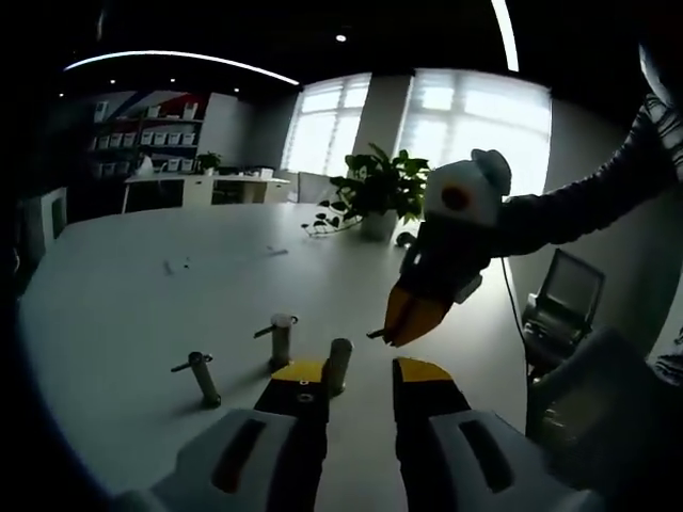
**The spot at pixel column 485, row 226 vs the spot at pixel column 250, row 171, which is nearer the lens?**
The spot at pixel column 485, row 226 is the nearer one.

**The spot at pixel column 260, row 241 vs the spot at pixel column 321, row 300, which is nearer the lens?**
The spot at pixel column 321, row 300 is the nearer one.

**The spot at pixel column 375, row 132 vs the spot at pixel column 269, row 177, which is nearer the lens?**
The spot at pixel column 375, row 132 is the nearer one.

